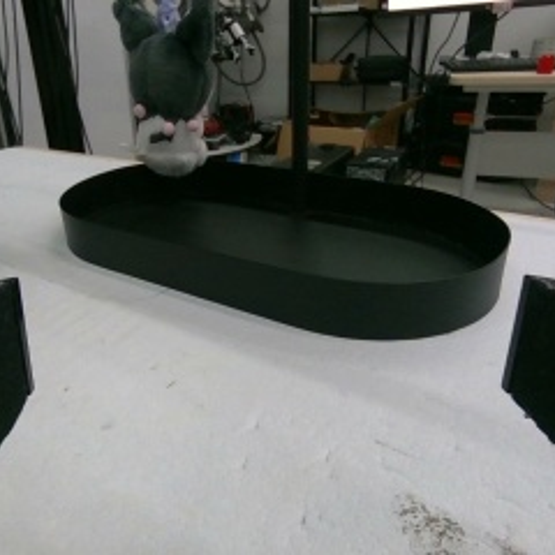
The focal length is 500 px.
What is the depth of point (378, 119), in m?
2.387
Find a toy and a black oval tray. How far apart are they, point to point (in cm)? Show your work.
Toy: at (169, 54), depth ~ 34.3 cm
Black oval tray: at (357, 260), depth ~ 30.4 cm
Gap in the image plane ~ 18.4 cm
Depth gap = 34.3 - 30.4 = 3.9 cm
Straight-line distance = sqrt(gap in the image plane**2 + depth gap**2) = sqrt(18.4**2 + 3.9**2) = 18.8 cm
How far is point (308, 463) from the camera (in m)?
0.167
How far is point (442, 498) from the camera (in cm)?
15.2
